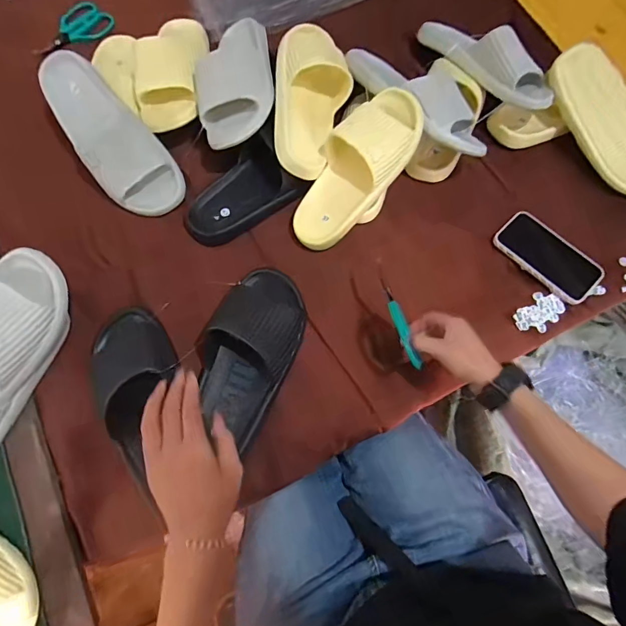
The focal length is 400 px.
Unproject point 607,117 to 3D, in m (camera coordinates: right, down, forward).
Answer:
(0.443, -0.294, 0.600)

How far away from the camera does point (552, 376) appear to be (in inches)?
33.98

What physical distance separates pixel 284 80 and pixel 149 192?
249mm

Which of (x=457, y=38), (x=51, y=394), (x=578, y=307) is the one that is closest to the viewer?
(x=51, y=394)

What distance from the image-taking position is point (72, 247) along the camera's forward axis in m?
0.58

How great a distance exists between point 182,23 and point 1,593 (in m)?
0.83

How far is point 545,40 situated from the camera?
713mm

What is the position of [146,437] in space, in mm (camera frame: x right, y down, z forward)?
(-155, 116, 374)

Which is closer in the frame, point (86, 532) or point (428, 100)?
point (86, 532)

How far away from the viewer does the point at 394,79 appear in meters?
0.60

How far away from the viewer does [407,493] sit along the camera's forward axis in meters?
0.49

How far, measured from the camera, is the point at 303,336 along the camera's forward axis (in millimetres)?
547

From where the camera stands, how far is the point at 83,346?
527mm

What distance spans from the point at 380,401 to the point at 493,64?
21.24 inches

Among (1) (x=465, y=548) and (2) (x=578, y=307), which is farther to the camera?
(2) (x=578, y=307)

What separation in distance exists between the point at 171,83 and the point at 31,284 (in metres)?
0.36

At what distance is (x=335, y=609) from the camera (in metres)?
0.42

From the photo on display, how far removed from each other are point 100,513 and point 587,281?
0.71 m

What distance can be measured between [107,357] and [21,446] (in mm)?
147

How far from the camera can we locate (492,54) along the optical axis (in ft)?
2.01

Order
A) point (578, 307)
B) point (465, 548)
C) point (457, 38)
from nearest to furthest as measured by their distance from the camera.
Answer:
point (465, 548) < point (578, 307) < point (457, 38)

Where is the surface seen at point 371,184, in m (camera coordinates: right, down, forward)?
(0.079, -0.174, 0.540)
